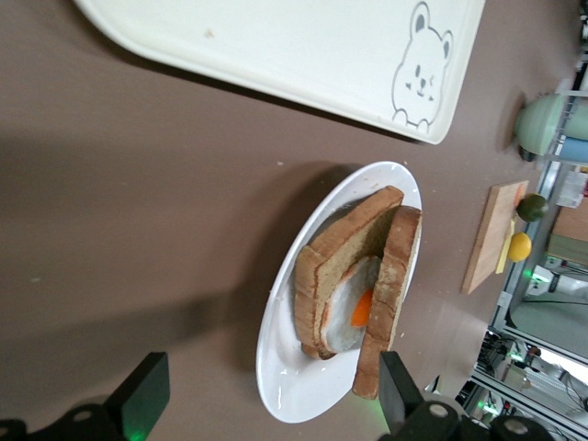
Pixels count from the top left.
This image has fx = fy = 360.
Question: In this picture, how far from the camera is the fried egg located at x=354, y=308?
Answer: Around 27.8 cm.

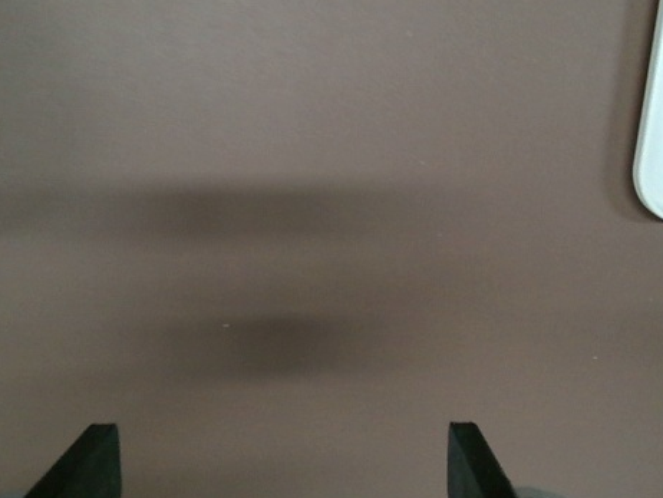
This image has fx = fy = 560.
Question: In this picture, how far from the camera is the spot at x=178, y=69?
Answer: Around 27.9 cm.

